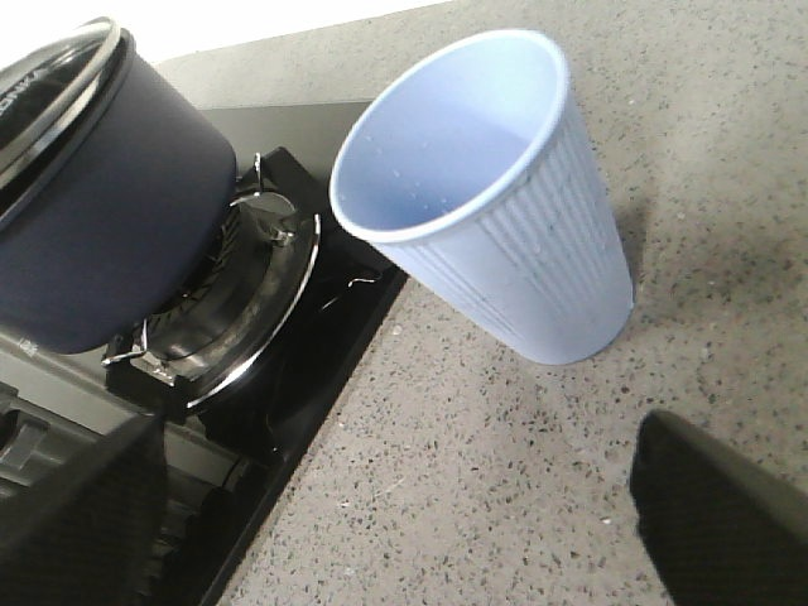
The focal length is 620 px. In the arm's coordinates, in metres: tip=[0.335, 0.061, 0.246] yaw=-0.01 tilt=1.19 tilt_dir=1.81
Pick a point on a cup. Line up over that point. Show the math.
Cup: at (463, 173)
Where the gripper would land: below the picture
Gap right in the picture ≈ 0.004 m
Gap up in the picture ≈ 0.128 m
Picture right, in the arm's axes = (cos(yaw), sin(yaw)) = (cos(-0.01), sin(-0.01)) = (1.000, -0.010)
Picture up, in the arm's axes = (-sin(yaw), cos(yaw)) = (0.010, 1.000)
Move = gap right × picture right + gap up × picture up = 0.004 × (1.000, -0.010) + 0.128 × (0.010, 1.000) = (0.005, 0.128) m
Goal = tip + move = (0.335, 0.061) + (0.005, 0.128) = (0.340, 0.189) m
Length of the move = √(0.005² + 0.128²) = 0.128 m
Lined up before the move (within 0.02 m)? 0.128 ≥ 0.02, so no
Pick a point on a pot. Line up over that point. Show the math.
Pot: at (119, 176)
Where the gripper would land: below the picture
Gap right in the picture ≈ -0.141 m
Gap up in the picture ≈ 0.177 m
Picture right, in the arm's axes = (cos(yaw), sin(yaw)) = (cos(-0.01), sin(-0.01)) = (1.000, -0.010)
Picture up, in the arm's axes = (-sin(yaw), cos(yaw)) = (0.010, 1.000)
Move = gap right × picture right + gap up × picture up = -0.141 × (1.000, -0.010) + 0.177 × (0.010, 1.000) = (-0.139, 0.178) m
Goal = tip + move = (0.335, 0.061) + (-0.139, 0.178) = (0.196, 0.239) m
Length of the move = √((-0.139)² + 0.178²) = 0.226 m
Lined up before the move (within 0.02 m)? 0.226 ≥ 0.02, so no
